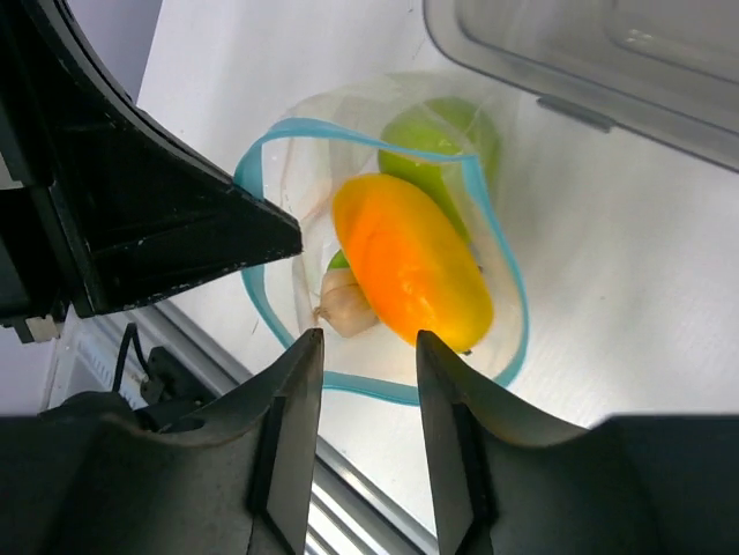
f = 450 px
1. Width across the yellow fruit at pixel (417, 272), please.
Maybe 5.9 cm.
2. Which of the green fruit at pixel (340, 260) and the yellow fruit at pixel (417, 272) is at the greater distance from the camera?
The green fruit, it's more distant.
